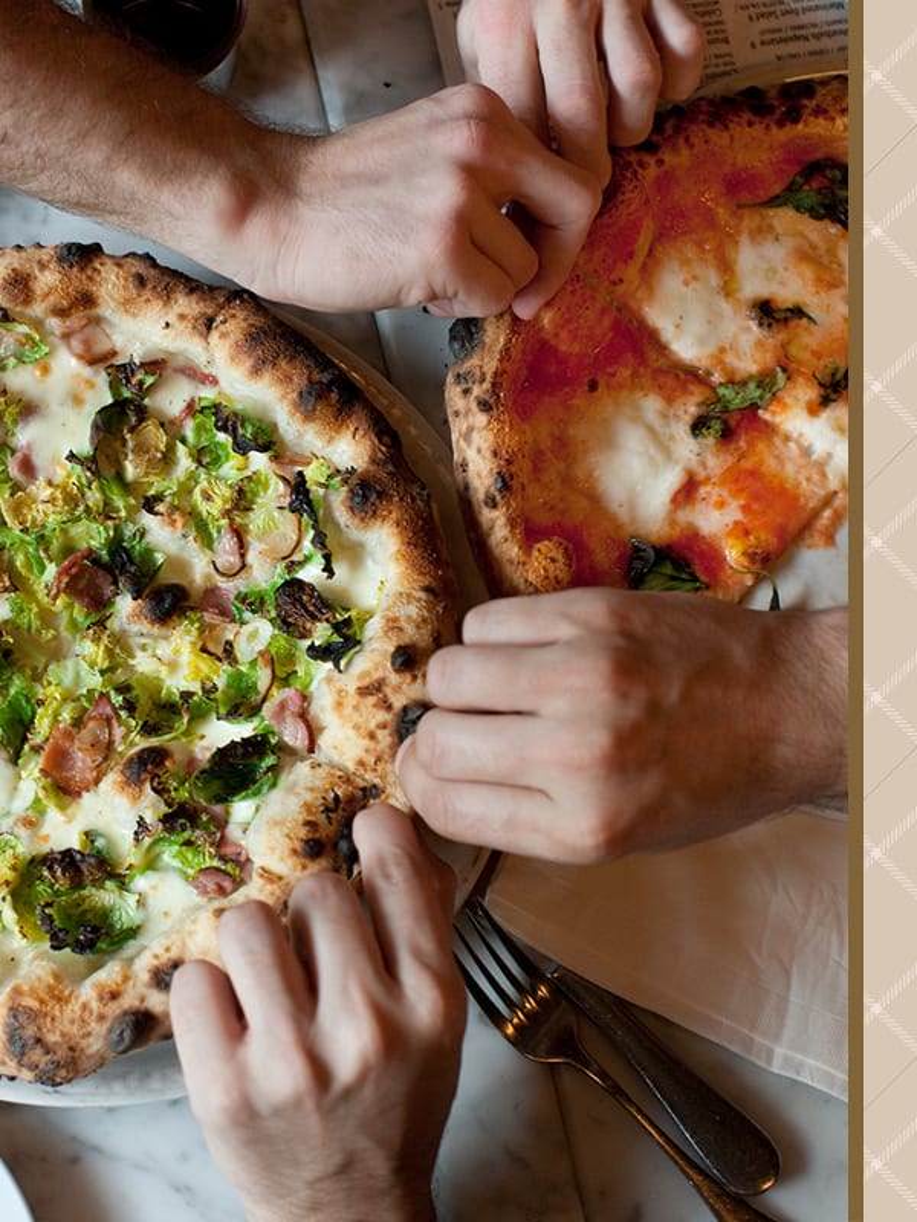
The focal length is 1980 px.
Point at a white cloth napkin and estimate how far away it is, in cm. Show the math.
Location: (711, 937)
Edges: (494, 882), (845, 970)
Apparent size = √((845 - 494)² + (970 - 882)²) = 362 px
True size ≈ 16.8 cm
Depth = focal length · true size / apparent size = 1980 · 16.8 / 362 = 91.9 cm
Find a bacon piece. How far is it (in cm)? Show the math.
Location: (83, 749)
Edges: (57, 785), (112, 704)
Apparent size = √((112 - 57)² + (785 - 704)²) = 98 px
True size ≈ 4.4 cm
Depth = focal length · true size / apparent size = 1980 · 4.4 / 98 = 88.9 cm
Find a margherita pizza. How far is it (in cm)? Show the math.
Location: (676, 365)
Edges: (557, 585), (832, 77)
Apparent size = √((832 - 557)² + (585 - 77)²) = 578 px
True size ≈ 27.9 cm
Depth = focal length · true size / apparent size = 1980 · 27.9 / 578 = 95.6 cm
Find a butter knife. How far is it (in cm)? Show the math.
Location: (680, 1091)
Edges: (555, 963), (769, 1186)
Apparent size = √((769 - 555)² + (1186 - 963)²) = 309 px
True size ≈ 14.3 cm
Depth = focal length · true size / apparent size = 1980 · 14.3 / 309 = 91.6 cm
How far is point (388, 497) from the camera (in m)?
0.895
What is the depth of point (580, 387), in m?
0.950
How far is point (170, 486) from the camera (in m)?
0.922
